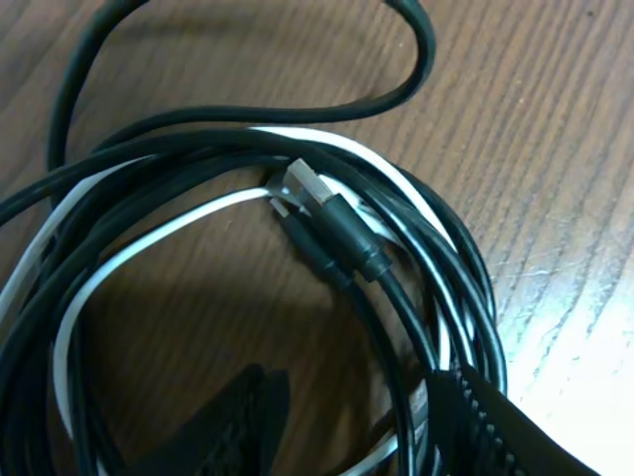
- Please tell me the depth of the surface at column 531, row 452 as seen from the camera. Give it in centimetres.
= 5.7
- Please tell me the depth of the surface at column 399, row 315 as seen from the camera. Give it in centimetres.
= 11.3
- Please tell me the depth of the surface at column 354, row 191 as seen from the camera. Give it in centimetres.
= 11.0
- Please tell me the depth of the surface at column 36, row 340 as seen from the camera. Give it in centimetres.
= 11.7
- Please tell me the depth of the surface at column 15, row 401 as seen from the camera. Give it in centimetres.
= 11.5
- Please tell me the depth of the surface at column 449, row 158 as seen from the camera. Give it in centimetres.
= 12.9
